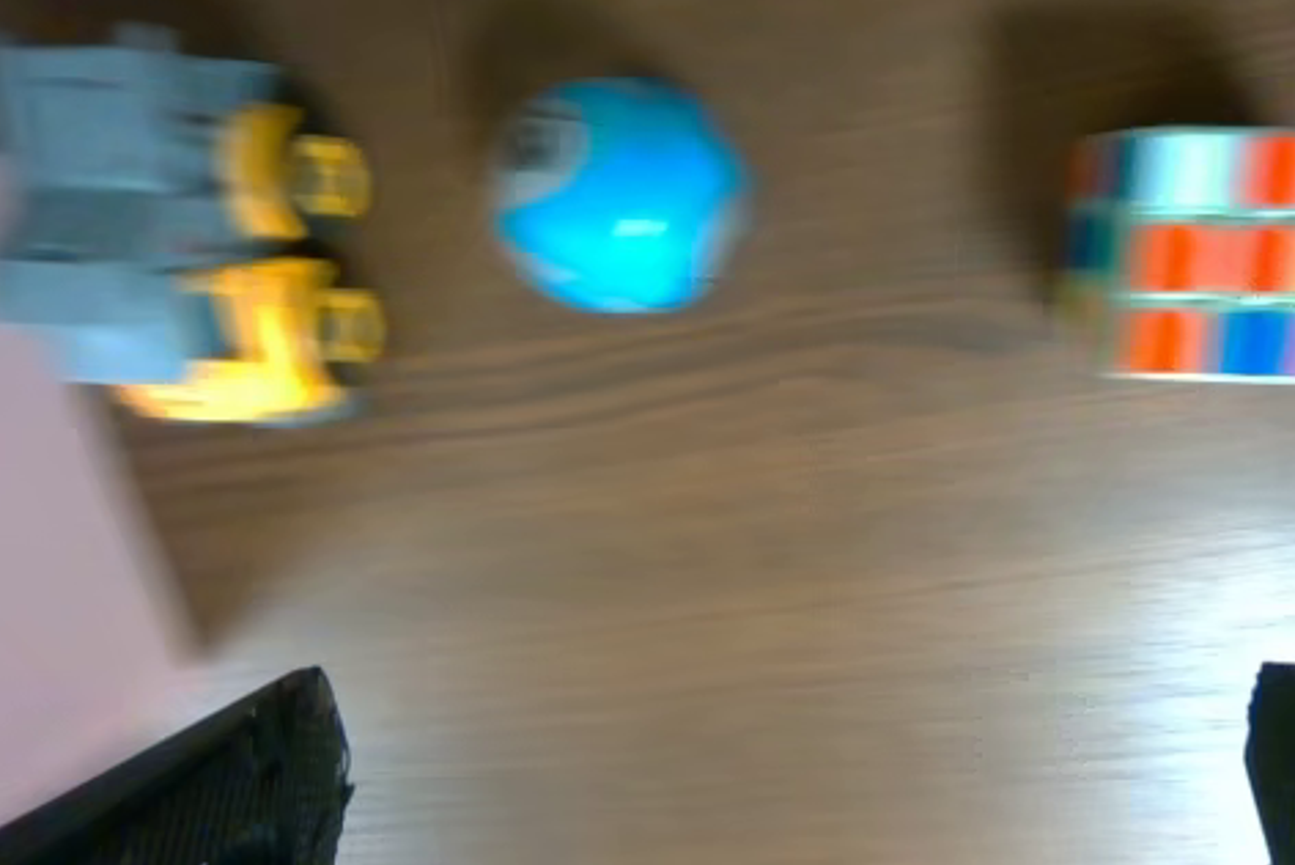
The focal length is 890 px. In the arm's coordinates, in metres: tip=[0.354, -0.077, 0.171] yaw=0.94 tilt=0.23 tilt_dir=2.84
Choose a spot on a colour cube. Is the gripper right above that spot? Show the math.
Colour cube: at (1246, 226)
Going straight down, the gripper lands at: (820, 383)
Error right in the picture ≈ 0.094 m
Error up in the picture ≈ 0.049 m
Picture right, in the arm's axes = (cos(yaw), sin(yaw)) = (cos(0.94), sin(0.94)) = (0.590, 0.808)
Picture up, in the arm's axes = (-sin(yaw), cos(yaw)) = (-0.808, 0.590)
Move = error right · picture right + error up · picture up = 0.094 · (0.590, 0.808) + 0.049 · (-0.808, 0.590) = (0.016, 0.105) m
New position = tip + move = (0.354, -0.077) + (0.016, 0.105) = (0.370, 0.028) m
Distance to move = √(0.016² + 0.105²) = 0.106 m
Lined up (within 0.02 m)? 0.106 ≥ 0.02, so no
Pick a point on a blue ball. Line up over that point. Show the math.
Blue ball: at (618, 171)
Going straight down, the gripper lands at: (820, 383)
Error right in the picture ≈ -0.046 m
Error up in the picture ≈ 0.061 m
Picture right, in the arm's axes = (cos(yaw), sin(yaw)) = (cos(0.94), sin(0.94)) = (0.590, 0.808)
Picture up, in the arm's axes = (-sin(yaw), cos(yaw)) = (-0.808, 0.590)
Move = error right · picture right + error up · picture up = -0.046 · (0.590, 0.808) + 0.061 · (-0.808, 0.590) = (-0.076, -0.001) m
New position = tip + move = (0.354, -0.077) + (-0.076, -0.001) = (0.278, -0.078) m
Distance to move = √((-0.076)² + (-0.001)²) = 0.076 m
Lined up already (within 0.02 m)? 0.076 ≥ 0.02, so no
